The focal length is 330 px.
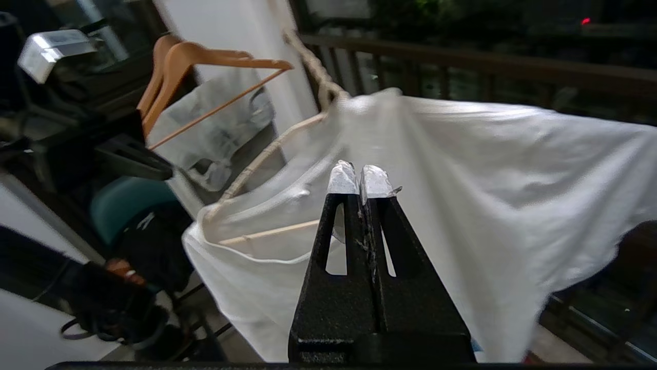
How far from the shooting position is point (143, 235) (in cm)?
96.4

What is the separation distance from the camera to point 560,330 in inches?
36.54

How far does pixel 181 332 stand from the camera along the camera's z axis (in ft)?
2.02

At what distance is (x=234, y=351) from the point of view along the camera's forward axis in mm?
1387

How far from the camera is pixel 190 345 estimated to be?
2.071 feet

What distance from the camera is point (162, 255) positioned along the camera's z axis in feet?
3.06

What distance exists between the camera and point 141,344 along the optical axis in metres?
0.58

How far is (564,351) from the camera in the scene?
895 millimetres
